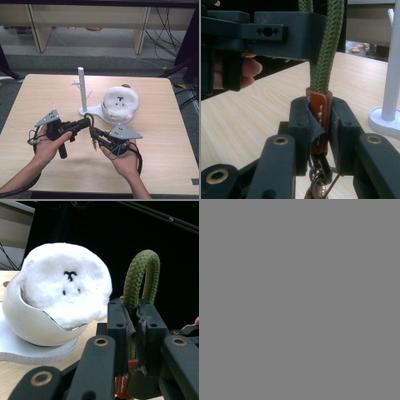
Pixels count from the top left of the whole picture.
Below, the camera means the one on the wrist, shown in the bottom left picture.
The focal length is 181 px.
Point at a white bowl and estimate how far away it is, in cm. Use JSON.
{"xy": [32, 321], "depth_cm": 22.8}
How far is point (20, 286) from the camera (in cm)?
23.4
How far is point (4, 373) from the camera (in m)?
0.232
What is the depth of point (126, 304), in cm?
9.6
